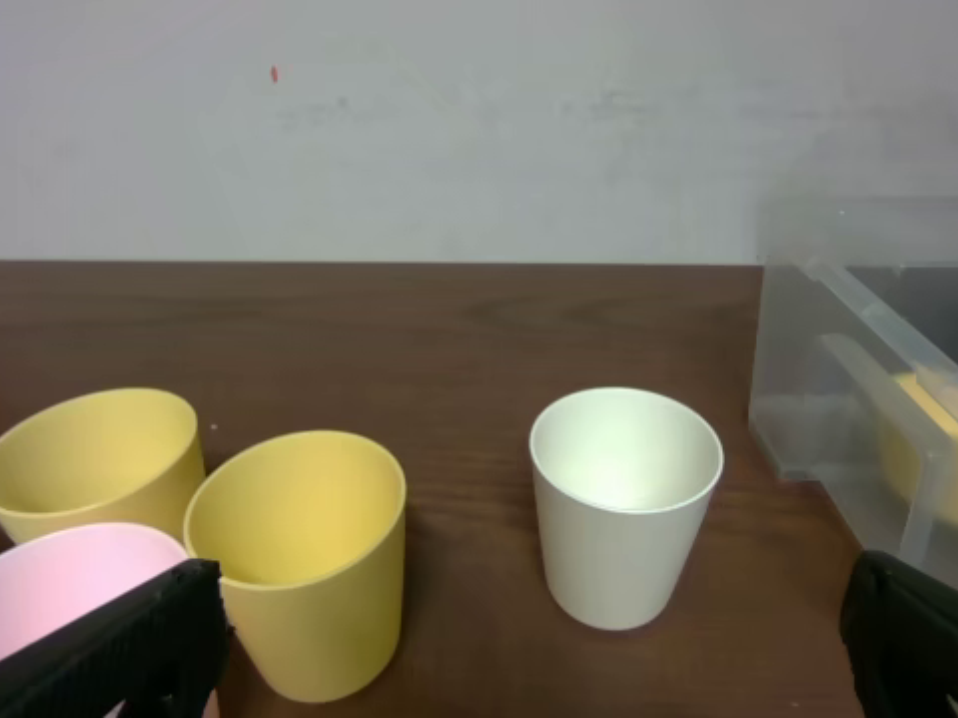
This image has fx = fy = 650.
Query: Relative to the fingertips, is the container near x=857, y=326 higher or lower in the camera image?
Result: In the camera image, the container near x=857, y=326 appears higher than the fingertips.
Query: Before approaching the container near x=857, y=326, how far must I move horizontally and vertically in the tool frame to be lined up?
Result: It's 141 mm right and 33 mm down.
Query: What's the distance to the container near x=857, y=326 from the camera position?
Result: 269 mm, roughly.
